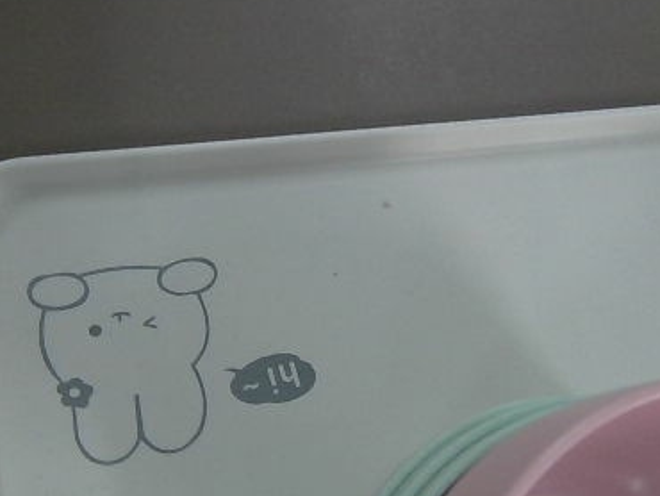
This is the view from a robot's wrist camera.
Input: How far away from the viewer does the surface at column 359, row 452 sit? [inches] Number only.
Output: 11.0
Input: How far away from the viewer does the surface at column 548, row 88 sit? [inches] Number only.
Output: 12.3
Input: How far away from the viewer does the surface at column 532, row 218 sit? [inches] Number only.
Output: 11.9
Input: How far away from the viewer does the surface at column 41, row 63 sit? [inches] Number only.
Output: 11.2
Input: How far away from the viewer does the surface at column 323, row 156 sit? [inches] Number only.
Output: 11.5
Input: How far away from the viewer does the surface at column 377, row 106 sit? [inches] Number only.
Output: 11.8
